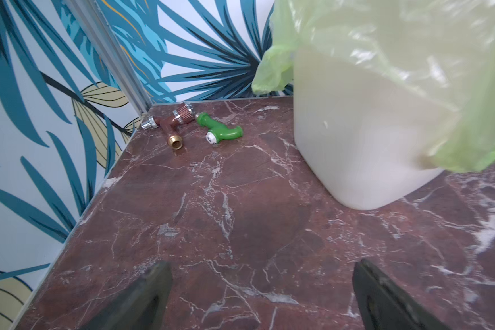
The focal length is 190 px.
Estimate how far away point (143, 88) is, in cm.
47.7
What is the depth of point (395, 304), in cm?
6.7
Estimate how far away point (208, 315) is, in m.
0.205
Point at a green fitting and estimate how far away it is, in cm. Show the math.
Position in the image: (221, 132)
Edge pixels: (213, 143), (221, 122)
Span in pixels = √((221 − 213)² + (143 − 122)²) = 22 px
True span ≈ 4.1 cm
Depth = focal length × true span / span in pixels = 190 × 4.1 / 22 = 35.4 cm
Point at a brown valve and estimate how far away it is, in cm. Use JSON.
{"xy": [170, 126], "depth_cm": 38.2}
